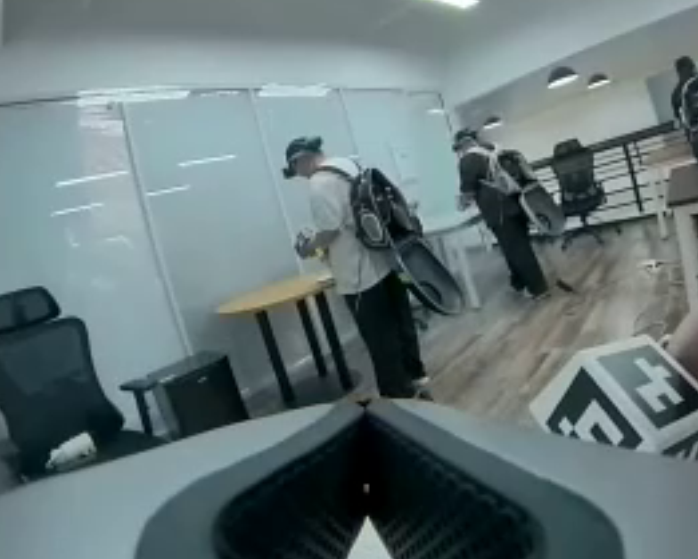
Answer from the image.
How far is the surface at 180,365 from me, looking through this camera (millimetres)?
2556 millimetres
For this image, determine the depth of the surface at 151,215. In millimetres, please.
2704 millimetres
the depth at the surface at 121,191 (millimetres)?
2569 millimetres
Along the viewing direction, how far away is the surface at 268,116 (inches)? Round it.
136 inches
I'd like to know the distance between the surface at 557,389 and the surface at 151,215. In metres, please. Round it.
2.97 metres
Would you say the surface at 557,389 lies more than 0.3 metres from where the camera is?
No
